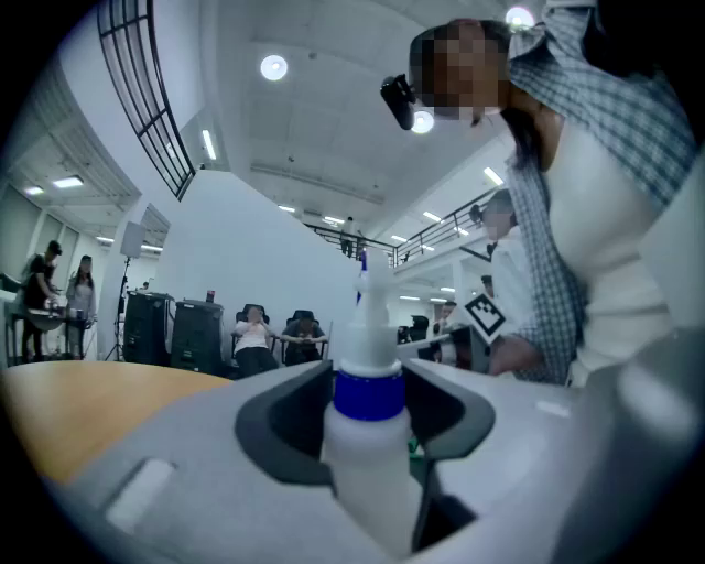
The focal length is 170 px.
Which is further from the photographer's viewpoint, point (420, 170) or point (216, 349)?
point (420, 170)

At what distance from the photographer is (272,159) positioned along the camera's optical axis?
398.7 centimetres

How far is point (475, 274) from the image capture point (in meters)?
3.34

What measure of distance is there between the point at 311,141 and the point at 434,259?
4.35m

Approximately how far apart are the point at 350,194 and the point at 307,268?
12.100 feet

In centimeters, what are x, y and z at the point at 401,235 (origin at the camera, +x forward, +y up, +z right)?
(676.1, 196.1, 196.1)

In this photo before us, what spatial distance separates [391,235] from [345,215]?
211.2 cm

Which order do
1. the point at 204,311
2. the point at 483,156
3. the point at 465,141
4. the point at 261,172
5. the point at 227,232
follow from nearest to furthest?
the point at 204,311
the point at 227,232
the point at 465,141
the point at 483,156
the point at 261,172

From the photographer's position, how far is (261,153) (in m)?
3.77

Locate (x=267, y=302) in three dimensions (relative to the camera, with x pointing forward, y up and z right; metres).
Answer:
(2.300, -0.312, -1.309)

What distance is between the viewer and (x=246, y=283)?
2.19m

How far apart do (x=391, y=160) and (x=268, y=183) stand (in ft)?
12.96

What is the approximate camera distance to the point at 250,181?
4.44m

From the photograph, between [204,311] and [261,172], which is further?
[261,172]

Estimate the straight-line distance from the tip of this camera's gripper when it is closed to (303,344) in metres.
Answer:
2.04

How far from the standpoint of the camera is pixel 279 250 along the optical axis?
8.226 ft

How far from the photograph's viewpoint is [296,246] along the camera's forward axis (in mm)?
2658

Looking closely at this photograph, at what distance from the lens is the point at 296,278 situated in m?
2.59

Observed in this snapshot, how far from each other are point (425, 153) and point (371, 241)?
2.92 metres

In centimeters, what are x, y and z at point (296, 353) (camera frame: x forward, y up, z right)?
(182.3, -85.0, -68.9)

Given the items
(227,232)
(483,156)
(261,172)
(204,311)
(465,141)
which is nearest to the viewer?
(204,311)

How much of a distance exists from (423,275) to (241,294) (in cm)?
387.4

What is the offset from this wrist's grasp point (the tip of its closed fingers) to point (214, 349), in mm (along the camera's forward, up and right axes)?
(1402, -741, -1641)

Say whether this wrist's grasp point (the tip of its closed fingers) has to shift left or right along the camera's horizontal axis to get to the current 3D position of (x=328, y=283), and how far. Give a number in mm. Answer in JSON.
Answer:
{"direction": "left", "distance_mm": 462}

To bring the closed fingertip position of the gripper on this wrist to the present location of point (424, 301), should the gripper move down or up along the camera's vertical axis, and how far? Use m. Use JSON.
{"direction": "down", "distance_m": 0.736}

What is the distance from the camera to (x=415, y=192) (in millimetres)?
4236

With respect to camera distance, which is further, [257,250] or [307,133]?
[307,133]
